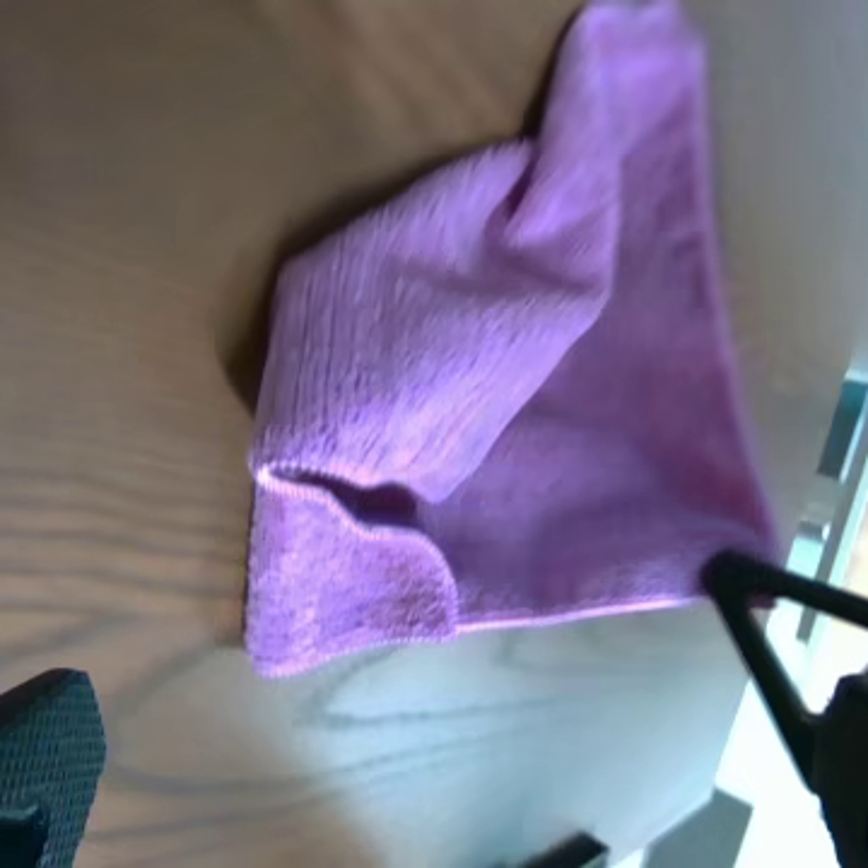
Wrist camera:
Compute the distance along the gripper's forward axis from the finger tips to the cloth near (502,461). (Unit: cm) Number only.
21.7
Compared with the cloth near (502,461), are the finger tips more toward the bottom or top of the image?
bottom
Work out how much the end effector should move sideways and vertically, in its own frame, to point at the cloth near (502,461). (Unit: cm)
right by 2.1 and down by 8.1
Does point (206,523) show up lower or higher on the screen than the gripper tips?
higher
